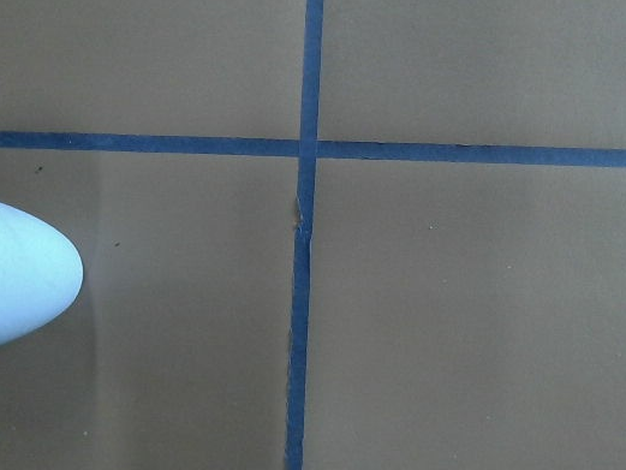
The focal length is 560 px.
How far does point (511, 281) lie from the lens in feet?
1.032

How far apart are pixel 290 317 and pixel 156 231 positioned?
9.3 cm

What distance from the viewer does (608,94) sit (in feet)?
1.035

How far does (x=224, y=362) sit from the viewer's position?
323 mm

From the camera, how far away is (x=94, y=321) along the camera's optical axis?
12.94 inches

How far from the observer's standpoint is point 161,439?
323mm

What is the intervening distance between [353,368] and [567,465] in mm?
132

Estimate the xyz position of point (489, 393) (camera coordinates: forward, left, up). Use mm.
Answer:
(313, -101, -90)

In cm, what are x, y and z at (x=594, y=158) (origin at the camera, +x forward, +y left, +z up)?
(31.5, -16.0, 4.4)

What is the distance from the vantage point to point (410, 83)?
322mm

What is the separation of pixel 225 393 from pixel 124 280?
8.9 cm

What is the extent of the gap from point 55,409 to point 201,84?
0.209 m

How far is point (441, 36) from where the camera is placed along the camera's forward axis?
1.058 feet

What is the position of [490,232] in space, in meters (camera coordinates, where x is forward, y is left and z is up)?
(0.316, -0.102, 0.001)

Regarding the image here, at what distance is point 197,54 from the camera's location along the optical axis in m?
0.331

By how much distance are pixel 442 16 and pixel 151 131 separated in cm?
18.2

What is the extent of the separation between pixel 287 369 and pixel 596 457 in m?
0.182

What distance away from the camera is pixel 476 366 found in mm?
314
